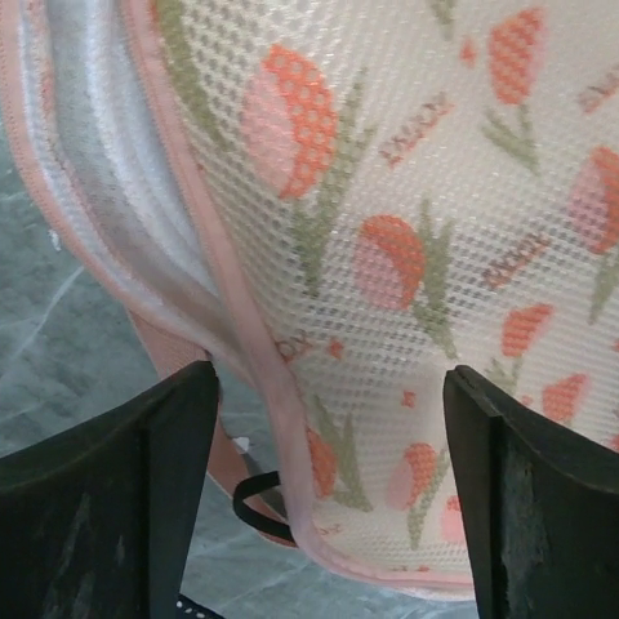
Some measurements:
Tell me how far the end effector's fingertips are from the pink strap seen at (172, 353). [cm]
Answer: 6.8 cm
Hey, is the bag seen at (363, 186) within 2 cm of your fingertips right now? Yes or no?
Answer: No
